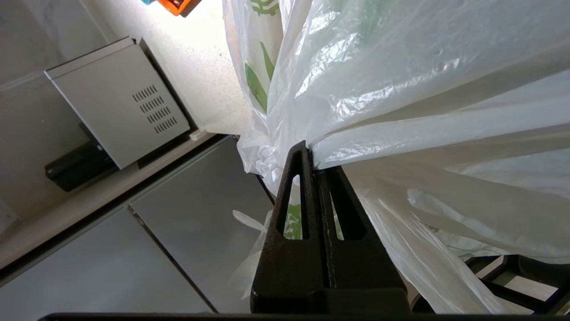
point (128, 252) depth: 0.776 meters.
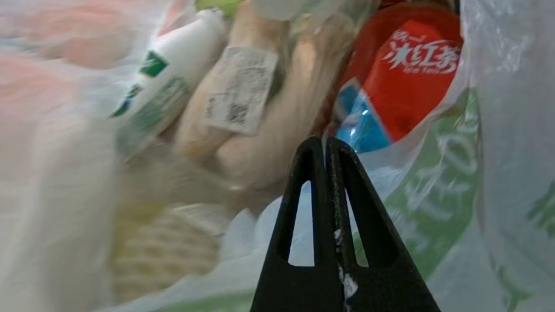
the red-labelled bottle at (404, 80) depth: 0.220 meters.
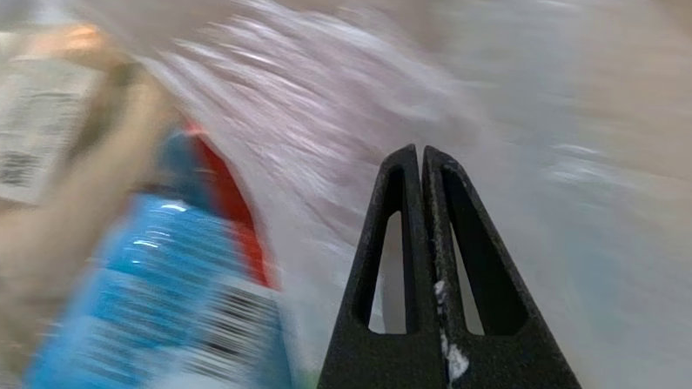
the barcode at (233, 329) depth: 0.157 meters.
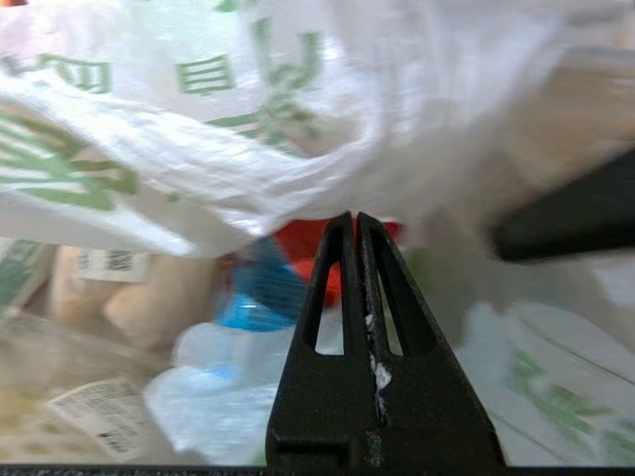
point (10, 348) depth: 0.224 meters.
